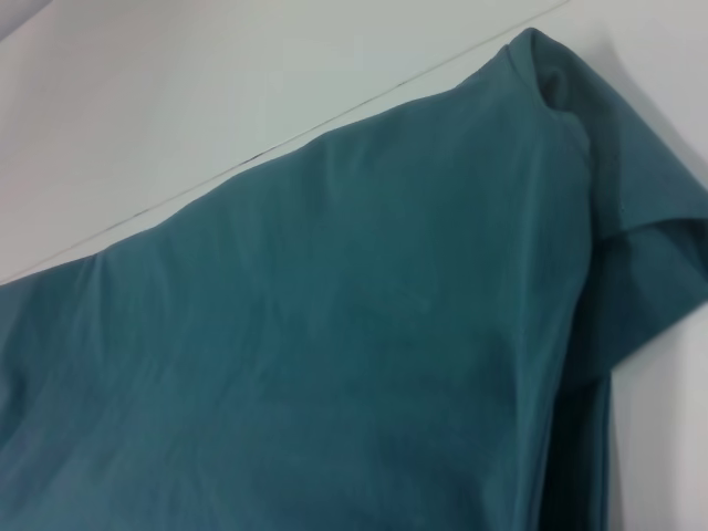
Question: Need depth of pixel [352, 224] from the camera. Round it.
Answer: 32 cm.

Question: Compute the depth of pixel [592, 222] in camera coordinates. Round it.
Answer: 26 cm.

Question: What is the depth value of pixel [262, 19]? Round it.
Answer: 55 cm.

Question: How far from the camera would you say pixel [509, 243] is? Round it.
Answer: 27 cm.

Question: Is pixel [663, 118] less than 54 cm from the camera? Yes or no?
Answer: Yes.

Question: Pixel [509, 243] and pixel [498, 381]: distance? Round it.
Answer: 6 cm.

